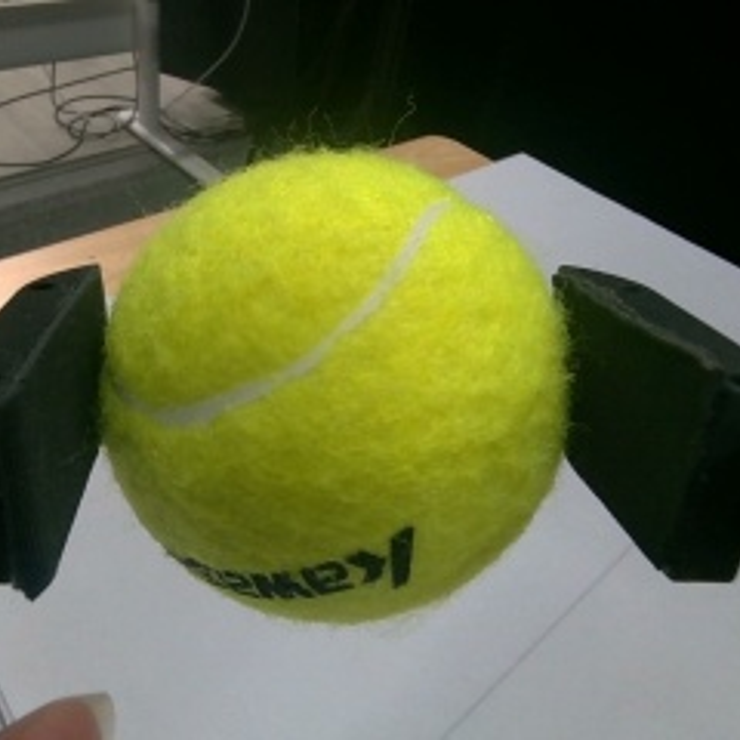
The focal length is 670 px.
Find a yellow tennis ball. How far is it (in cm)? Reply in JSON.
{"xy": [334, 380], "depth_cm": 8.0}
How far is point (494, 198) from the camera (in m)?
0.578
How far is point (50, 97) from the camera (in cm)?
220.1
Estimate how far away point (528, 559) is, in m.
0.313
